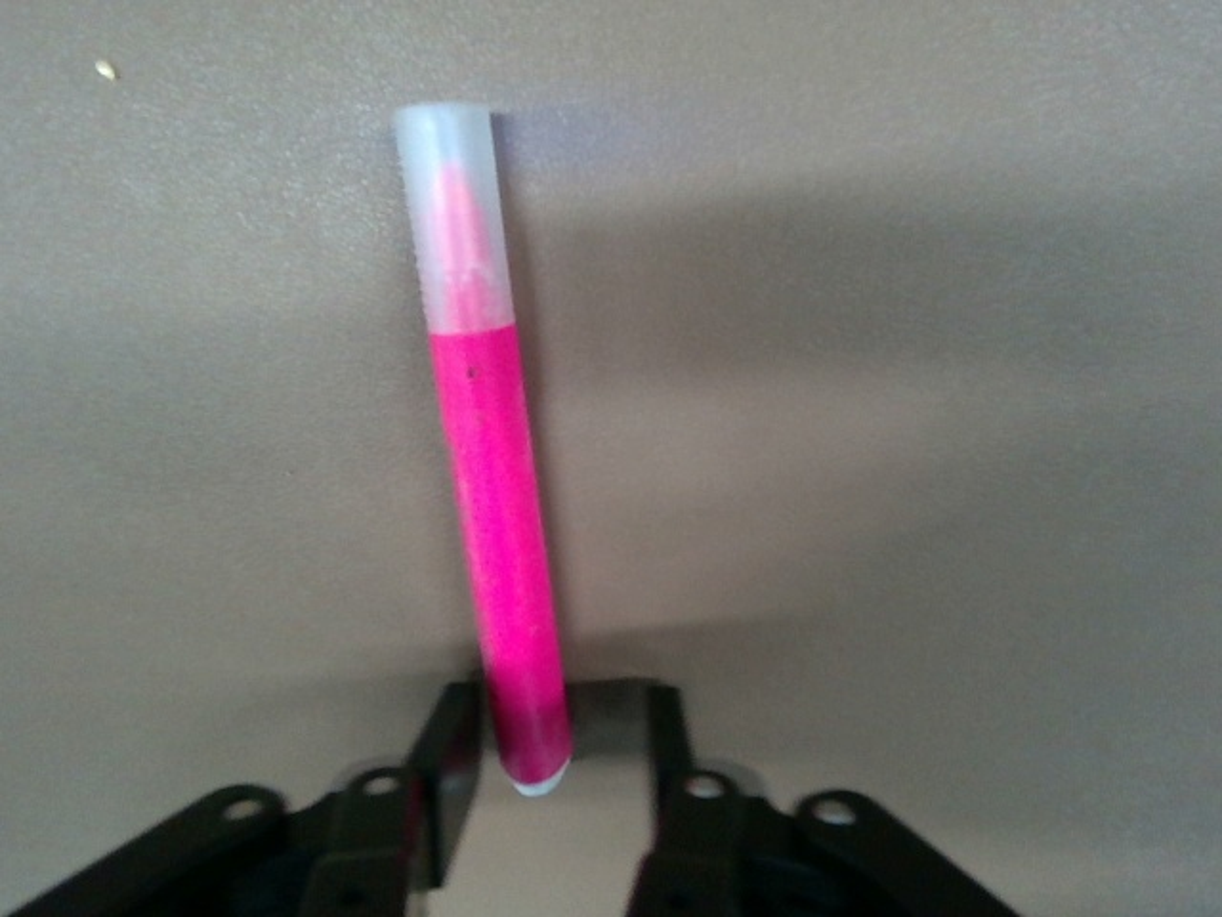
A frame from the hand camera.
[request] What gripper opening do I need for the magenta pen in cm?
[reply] The estimated width of the magenta pen is 1.4 centimetres.
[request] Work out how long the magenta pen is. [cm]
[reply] Physically, the magenta pen is about 12.8 centimetres in length.
